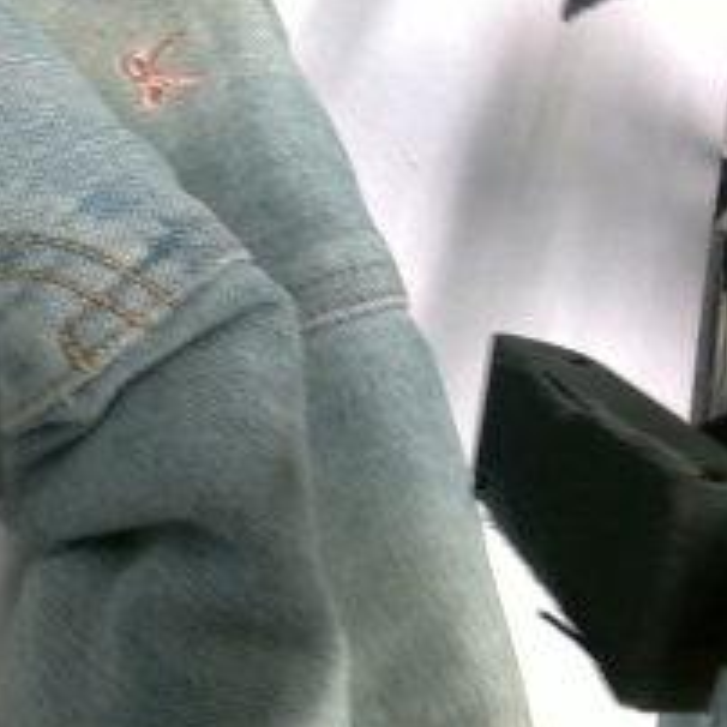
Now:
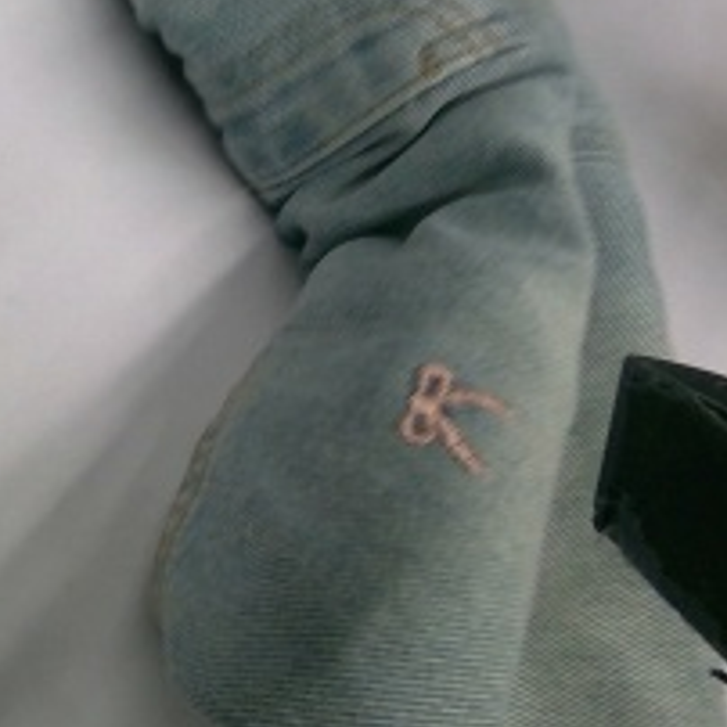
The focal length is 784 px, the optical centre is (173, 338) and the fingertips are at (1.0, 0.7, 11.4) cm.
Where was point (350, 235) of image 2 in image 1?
[50, 549]
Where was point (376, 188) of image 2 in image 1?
[62, 493]
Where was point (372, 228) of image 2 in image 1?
[74, 541]
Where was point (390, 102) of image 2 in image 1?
[41, 399]
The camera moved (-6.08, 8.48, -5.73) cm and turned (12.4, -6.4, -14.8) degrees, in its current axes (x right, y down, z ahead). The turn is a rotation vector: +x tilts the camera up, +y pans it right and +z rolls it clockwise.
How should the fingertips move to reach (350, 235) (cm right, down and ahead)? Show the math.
In image 1: (50, 549)
Lens distortion: small
Without the rotation = (50, 549) rotated by (-12.4, 6.4, 14.8) degrees = (56, 707)
Parallax in y = 707 - 235 = 472 px
Pixels from centre = 707 - 338 = 369 px
Depth = (focal length · move down - pixels from centre · move ahead) / parallax = (784 · 8.48 - 369 · (-5.73)) / 472 = (6648.32 - (-2114.37)) / 472 = 8762.69 / 472 = 18.6 cm
Right of the camera = (x - centre x) · depth / focal length = (350 - 173) · 18.6 / 784 = 4.2 cm
Down from the camera = (y - centre y) · depth / focal length = (235 - 338) · 18.6 / 784 = -2.4 cm
Offset = (right, down, depth) - fingertips = (4.2, -2.4, 18.6) - (1.0, 0.7, 11.4) = (3.2, -3.1, 7.2) cm
Between the fingers? no
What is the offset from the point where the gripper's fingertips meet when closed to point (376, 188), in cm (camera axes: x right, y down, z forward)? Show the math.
In image 1: (62, 493)
Lens distortion: small
Without the rotation = (62, 493) rotated by (-12.4, 6.4, 14.8) degrees = (85, 650)
Parallax in y = 650 - 188 = 462 px
Pixels from centre = 650 - 338 = 312 px
Depth = (focal length · move down - pixels from centre · move ahead) / parallax = (784 · 8.48 - 312 · (-5.73)) / 462 = (6648.32 - (-1787.76)) / 462 = 8436.08 / 462 = 18.3 cm
Right of the camera = (x - centre x) · depth / focal length = (376 - 173) · 18.3 / 784 = 4.7 cm
Down from the camera = (y - centre y) · depth / focal length = (188 - 338) · 18.3 / 784 = -3.5 cm
Offset = (right, down, depth) - fingertips = (4.7, -3.5, 18.3) - (1.0, 0.7, 11.4) = (3.7, -4.2, 6.9) cm
Between the fingers? no
